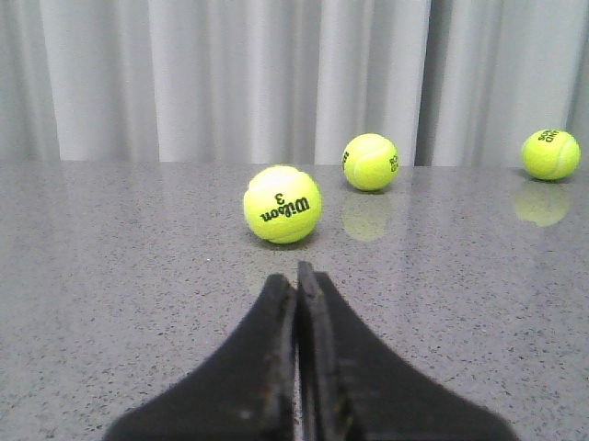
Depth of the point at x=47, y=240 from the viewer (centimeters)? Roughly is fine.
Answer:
Roughly 40 centimeters.
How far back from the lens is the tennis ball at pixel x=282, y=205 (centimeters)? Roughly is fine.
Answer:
I'd say 37 centimeters.
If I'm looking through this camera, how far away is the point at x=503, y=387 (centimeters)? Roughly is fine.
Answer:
Maybe 23 centimeters.
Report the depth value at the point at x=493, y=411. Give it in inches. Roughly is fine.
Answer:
9 inches or so.
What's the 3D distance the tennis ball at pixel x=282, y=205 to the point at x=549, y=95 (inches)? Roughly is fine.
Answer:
Straight line: 19 inches.
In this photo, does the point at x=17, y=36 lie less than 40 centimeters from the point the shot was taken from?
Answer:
No
